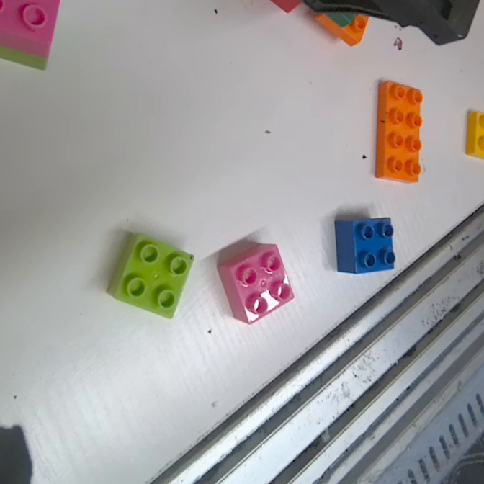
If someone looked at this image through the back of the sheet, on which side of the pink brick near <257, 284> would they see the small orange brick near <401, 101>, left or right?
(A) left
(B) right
A
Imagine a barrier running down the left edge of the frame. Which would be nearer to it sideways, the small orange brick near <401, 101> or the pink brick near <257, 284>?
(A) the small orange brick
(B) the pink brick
B
